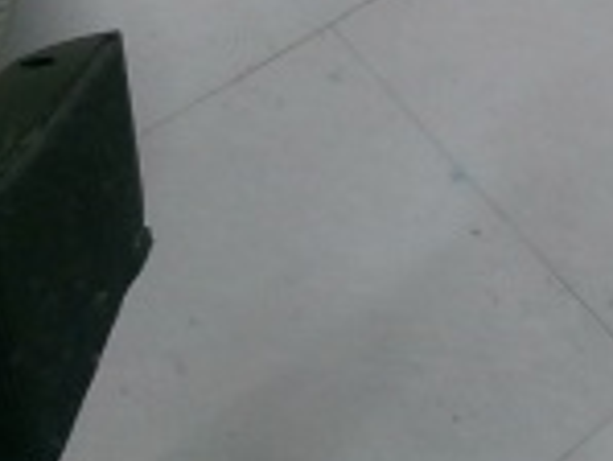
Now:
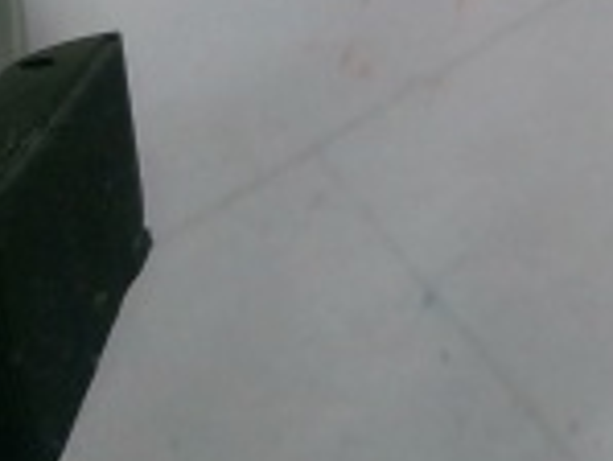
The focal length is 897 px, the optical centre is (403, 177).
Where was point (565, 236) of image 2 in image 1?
[598, 112]
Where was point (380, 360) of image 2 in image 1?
[408, 235]
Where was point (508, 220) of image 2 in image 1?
[537, 95]
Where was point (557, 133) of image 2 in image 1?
[586, 9]
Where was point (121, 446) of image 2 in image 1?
[135, 324]
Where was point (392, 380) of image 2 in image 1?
[422, 256]
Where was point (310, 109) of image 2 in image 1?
out of view
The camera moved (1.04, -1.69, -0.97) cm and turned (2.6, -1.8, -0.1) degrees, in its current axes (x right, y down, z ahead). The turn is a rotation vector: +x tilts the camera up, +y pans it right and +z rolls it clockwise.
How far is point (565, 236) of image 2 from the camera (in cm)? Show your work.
Match in image 1: (598, 112)
Lens distortion: small
With the camera's turn undone = (598, 112) rotated by (-2.6, 1.8, 0.1) degrees = (627, 153)
Disparity in y = 153 − 236 = -83 px
Pixels from centre = 153 − 177 = -24 px
Depth = (focal length × move down − pixels from centre × move ahead) ÷ disparity = (897 × (-1.69) − (-24) × (-0.97)) ÷ (-83) = (-1515.93 − 23.28) ÷ (-83) = -1539.21 ÷ (-83) = 18.5 cm
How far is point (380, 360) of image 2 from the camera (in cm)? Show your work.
Match in image 1: (408, 235)
Lens distortion: small
With the camera's turn undone = (408, 235) rotated by (-2.6, 1.8, 0.1) degrees = (436, 276)
Disparity in y = 276 − 360 = -84 px
Pixels from centre = 276 − 177 = 99 px
Depth = (focal length × move down − pixels from centre × move ahead) ÷ disparity = (897 × (-1.69) − 99 × (-0.97)) ÷ (-84) = (-1515.93 − (-96.03)) ÷ (-84) = -1419.9 ÷ (-84) = 16.9 cm
